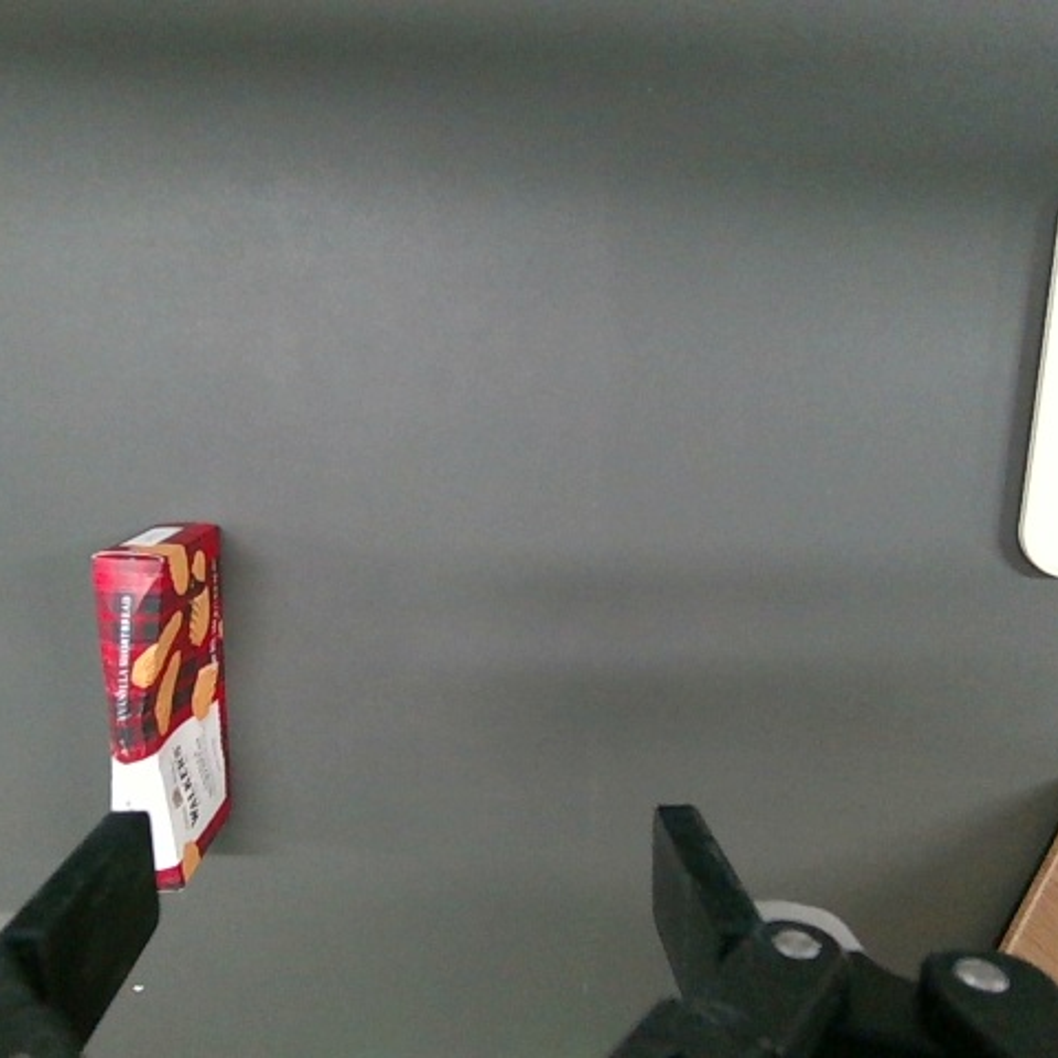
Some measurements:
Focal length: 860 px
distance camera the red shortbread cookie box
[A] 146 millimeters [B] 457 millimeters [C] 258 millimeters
B
